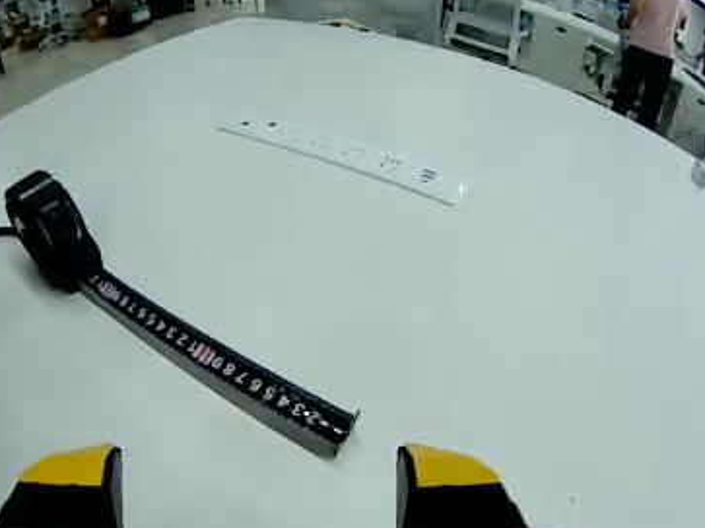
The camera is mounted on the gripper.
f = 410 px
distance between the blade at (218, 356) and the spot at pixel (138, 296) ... 8.1 cm.
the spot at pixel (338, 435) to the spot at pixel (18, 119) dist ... 70.5 cm.
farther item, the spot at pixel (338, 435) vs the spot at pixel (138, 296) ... The spot at pixel (138, 296).
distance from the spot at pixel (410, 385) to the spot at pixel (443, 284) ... 9.7 cm.
